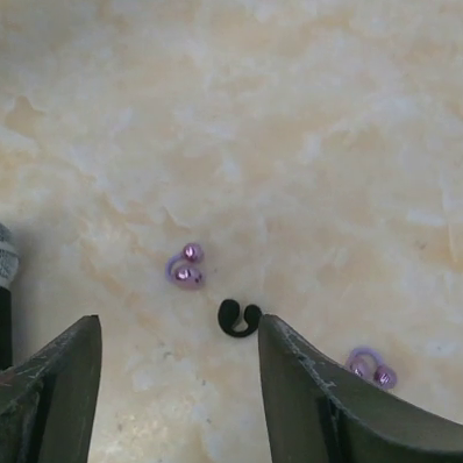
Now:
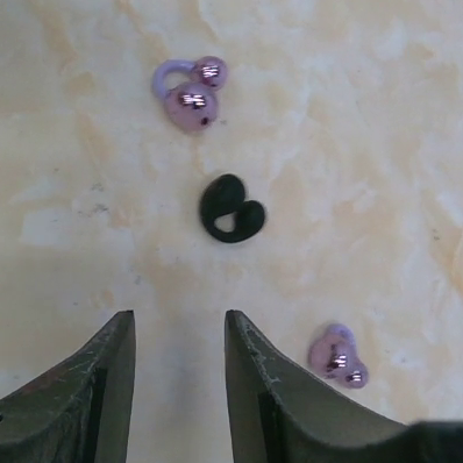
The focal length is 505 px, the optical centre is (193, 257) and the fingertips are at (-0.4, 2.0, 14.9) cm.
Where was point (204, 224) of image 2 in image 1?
[228, 333]
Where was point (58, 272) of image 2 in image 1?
[159, 397]
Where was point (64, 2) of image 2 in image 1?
[108, 267]
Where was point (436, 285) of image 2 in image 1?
[443, 278]
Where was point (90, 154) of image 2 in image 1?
[149, 329]
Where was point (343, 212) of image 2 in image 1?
[326, 273]
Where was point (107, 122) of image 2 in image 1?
[152, 309]
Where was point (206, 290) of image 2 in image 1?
[247, 368]
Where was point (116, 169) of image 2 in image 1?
[166, 329]
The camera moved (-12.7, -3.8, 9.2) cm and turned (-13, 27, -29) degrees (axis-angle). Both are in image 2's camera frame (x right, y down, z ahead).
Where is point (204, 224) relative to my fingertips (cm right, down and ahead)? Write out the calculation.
In image 1: (228, 333)
Lens distortion: small
Without the rotation = (228, 333) rotated by (13, -27, 29) degrees = (-27, 166)
Parallax in x = -27 - 204 = -231 px
Pixels from centre = -27 - 193 = -220 px
Depth = (focal length × move right - pixels from centre × move ahead) / parallax = (505 × (-12.7) - (-220) × 9.2) / (-231) = (-6413.5 - (-2024)) / (-231) = -4389.5 / (-231) = 19.0 cm
Right of the camera = (x - centre x) × depth / focal length = (204 - 193) × 19.0 / 505 = 0.4 cm
Down from the camera = (y - centre y) × depth / focal length = (224 - 257) × 19.0 / 505 = -1.2 cm
Offset = (right, down, depth) - fingertips = (0.4, -1.2, 19.0) - (-0.4, 2.0, 14.9) = (0.8, -3.2, 4.1) cm
Would the fingertips close on that exact spot? no
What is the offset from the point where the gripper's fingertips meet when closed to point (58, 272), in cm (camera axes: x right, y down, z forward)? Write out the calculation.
In image 1: (159, 397)
Lens distortion: small
Without the rotation = (159, 397) rotated by (13, -27, 29) degrees = (-141, 191)
Parallax in x = -141 - 58 = -199 px
Pixels from centre = -141 - 193 = -334 px
Depth = (focal length × move right - pixels from centre × move ahead) / parallax = (505 × (-12.7) - (-334) × 9.2) / (-199) = (-6413.5 - (-3072.8)) / (-199) = -3340.7 / (-199) = 16.8 cm
Right of the camera = (x - centre x) × depth / focal length = (58 - 193) × 16.8 / 505 = -4.5 cm
Down from the camera = (y - centre y) × depth / focal length = (272 - 257) × 16.8 / 505 = 0.5 cm
Offset = (right, down, depth) - fingertips = (-4.5, 0.5, 16.8) - (-0.4, 2.0, 14.9) = (-4.1, -1.5, 1.9) cm
Would the fingertips close on that exact spot? no
